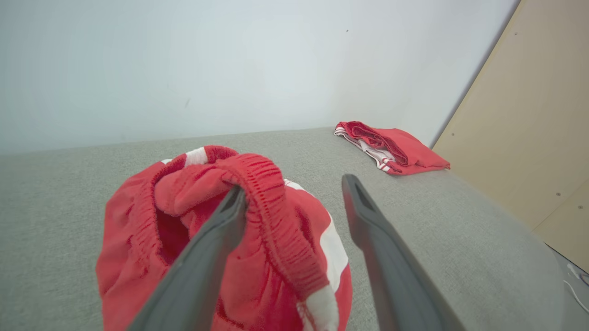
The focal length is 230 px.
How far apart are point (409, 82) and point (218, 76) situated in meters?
0.683

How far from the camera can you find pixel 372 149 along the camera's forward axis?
441 mm

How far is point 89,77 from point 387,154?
54.0cm

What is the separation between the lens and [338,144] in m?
0.449

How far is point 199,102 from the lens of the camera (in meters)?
0.477

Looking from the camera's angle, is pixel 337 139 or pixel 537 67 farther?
pixel 537 67

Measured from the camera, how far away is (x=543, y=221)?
31.40 inches

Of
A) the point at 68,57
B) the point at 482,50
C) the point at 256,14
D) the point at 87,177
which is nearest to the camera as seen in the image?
the point at 87,177

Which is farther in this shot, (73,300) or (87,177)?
(87,177)

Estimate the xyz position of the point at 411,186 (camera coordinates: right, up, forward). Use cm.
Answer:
(20.2, -1.9, 38.4)

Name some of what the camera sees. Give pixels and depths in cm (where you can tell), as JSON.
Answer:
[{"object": "beige panel", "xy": [529, 114], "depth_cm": 80.8}, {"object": "shorts", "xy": [276, 216]}]

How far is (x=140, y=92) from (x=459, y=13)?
0.988m

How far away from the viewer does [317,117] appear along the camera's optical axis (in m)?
0.681

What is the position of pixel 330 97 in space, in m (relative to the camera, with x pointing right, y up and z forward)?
(0.105, 0.233, 0.661)

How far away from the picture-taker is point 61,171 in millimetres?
224

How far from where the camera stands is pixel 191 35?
0.402m

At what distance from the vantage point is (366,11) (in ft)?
1.840

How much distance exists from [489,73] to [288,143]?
1.041 m
